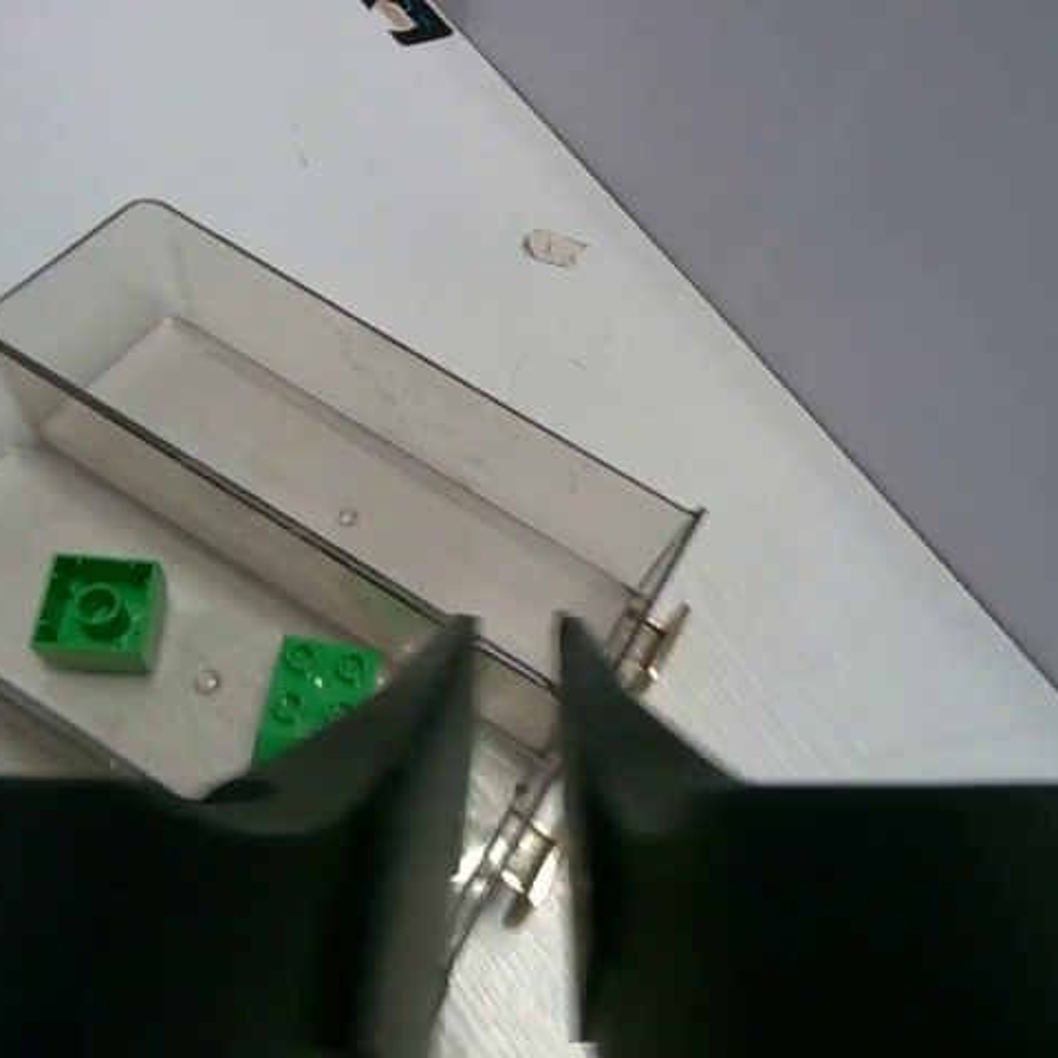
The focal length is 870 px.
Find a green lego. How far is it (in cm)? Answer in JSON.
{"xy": [102, 605], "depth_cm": 27.5}
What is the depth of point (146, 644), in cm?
27.0
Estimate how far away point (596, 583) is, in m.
0.336
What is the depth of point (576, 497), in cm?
31.1
